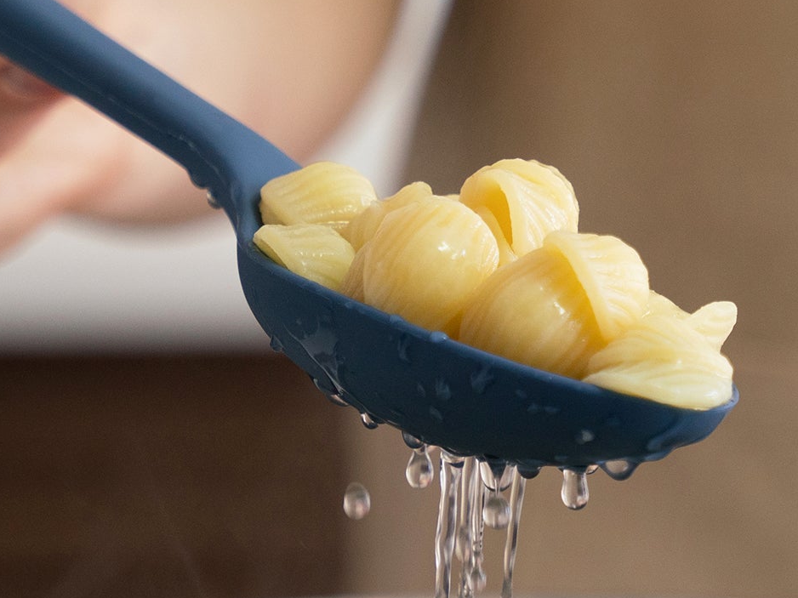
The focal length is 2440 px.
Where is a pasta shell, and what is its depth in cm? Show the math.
Pixel: (532, 314)
Edge pixels: (473, 296), (601, 338)
Apparent size = sqrt((601 - 473)**2 + (338 - 296)**2) = 135 px
True size ~ 2.2 cm
Depth = focal length * true size / apparent size = 2440 * 2.2 / 135 = 39.8 cm
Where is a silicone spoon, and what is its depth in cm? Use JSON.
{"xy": [210, 156], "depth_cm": 47.1}
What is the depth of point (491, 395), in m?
0.40
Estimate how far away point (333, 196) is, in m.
0.44
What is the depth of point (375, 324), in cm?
40.8
